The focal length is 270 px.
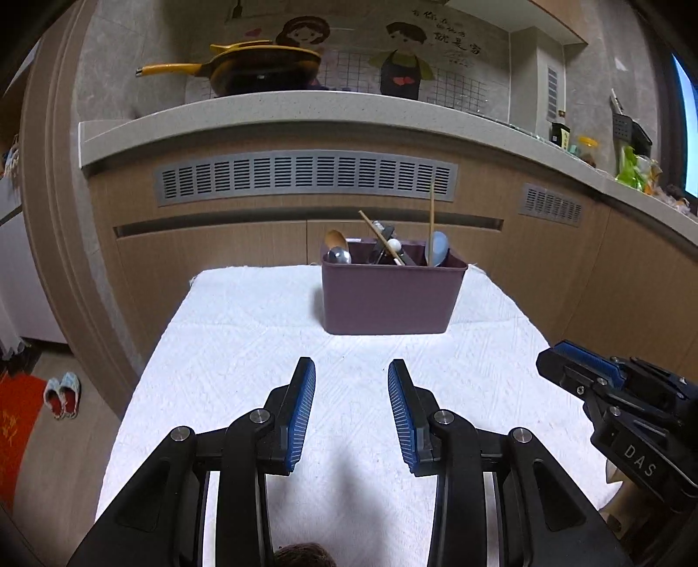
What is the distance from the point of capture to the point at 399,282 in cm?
32.2

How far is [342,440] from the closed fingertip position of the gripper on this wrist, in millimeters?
142

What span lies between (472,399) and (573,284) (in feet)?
2.495

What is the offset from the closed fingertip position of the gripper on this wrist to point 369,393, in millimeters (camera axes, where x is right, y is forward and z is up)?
(22, 149, -73)

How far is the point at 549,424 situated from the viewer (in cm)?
22.6

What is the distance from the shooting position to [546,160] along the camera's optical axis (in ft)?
1.445

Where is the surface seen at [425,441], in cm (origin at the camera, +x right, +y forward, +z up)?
(2.3, 7.2, -4.5)

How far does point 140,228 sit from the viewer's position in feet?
1.416

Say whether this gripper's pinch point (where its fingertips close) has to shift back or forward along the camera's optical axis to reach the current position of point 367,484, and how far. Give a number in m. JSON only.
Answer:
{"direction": "forward", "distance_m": 0.059}

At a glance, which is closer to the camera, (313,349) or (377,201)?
(313,349)

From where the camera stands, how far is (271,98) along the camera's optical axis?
336mm

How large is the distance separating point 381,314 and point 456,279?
0.359 ft

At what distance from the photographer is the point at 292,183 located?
1.454 feet

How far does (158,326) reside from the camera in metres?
0.550

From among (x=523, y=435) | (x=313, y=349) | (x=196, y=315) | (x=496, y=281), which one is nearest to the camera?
(x=523, y=435)

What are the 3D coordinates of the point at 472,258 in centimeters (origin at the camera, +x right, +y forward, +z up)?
(28.6, 57.9, 8.4)

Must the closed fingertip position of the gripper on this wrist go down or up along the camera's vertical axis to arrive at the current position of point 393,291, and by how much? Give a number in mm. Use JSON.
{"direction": "up", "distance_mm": 39}

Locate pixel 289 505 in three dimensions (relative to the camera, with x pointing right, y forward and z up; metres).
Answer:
(-0.050, 0.166, -0.173)

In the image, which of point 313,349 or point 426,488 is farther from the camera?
point 313,349

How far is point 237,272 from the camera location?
490 mm

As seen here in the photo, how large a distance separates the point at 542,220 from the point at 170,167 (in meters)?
0.858

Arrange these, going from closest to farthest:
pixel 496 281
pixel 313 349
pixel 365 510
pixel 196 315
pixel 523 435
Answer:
pixel 523 435, pixel 365 510, pixel 313 349, pixel 196 315, pixel 496 281

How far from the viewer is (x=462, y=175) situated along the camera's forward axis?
47.4 cm

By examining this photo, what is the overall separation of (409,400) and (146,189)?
0.572m

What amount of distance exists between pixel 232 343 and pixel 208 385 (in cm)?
7.6

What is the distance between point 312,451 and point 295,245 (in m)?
0.386

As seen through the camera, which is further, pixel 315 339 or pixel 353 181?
pixel 353 181
